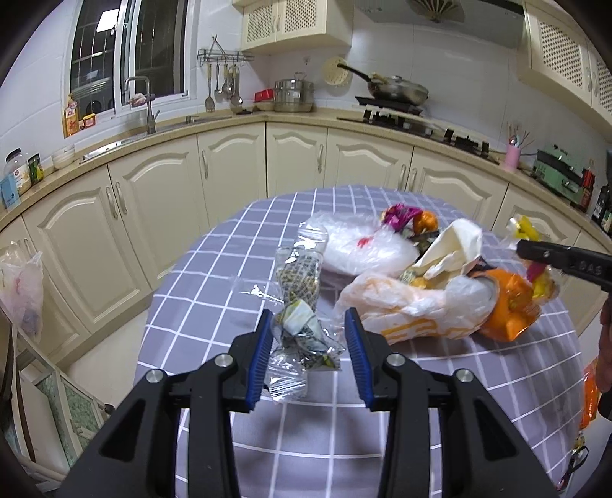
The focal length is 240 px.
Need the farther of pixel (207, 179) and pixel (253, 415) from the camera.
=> Pixel (207, 179)
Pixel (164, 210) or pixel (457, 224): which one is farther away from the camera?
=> Pixel (164, 210)
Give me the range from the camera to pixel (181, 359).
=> About 15.7 cm
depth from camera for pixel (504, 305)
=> About 15.4 cm
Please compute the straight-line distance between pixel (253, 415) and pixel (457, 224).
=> About 24.2 cm
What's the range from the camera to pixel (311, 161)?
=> About 110.1 cm
